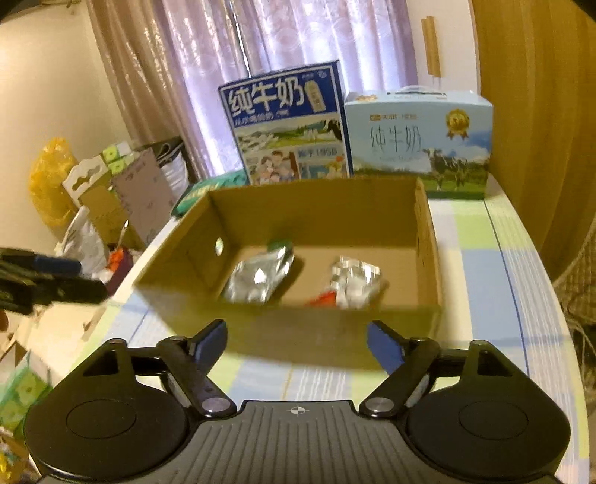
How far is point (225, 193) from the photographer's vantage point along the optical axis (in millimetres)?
434

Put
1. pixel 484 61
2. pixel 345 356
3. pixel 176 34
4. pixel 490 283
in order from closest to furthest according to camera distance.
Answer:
pixel 345 356 < pixel 490 283 < pixel 484 61 < pixel 176 34

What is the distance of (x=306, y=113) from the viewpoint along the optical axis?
455 mm

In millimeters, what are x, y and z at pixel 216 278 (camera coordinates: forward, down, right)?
(467, 35, -140)

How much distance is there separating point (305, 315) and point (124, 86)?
6.652 ft

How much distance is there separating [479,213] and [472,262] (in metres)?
0.142

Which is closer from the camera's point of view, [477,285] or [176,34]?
[477,285]

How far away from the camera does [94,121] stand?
4.492 ft

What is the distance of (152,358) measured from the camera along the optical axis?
78 mm

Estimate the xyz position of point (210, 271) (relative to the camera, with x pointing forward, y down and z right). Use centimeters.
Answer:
(45.2, 2.4, -14.6)

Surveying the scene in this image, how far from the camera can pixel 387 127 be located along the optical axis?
1.429 feet

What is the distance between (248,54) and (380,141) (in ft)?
3.752

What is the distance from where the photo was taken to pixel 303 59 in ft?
3.805

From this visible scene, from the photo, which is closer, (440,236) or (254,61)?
(440,236)

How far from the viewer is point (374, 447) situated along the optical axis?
4.4cm

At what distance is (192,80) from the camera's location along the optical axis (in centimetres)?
127.3

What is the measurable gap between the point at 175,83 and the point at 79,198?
83.4cm

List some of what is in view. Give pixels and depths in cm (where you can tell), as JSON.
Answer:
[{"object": "open cardboard box", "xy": [313, 201], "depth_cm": 40.8}, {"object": "red candy", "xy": [323, 299]}, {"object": "clear crinkled packet", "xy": [356, 281]}]
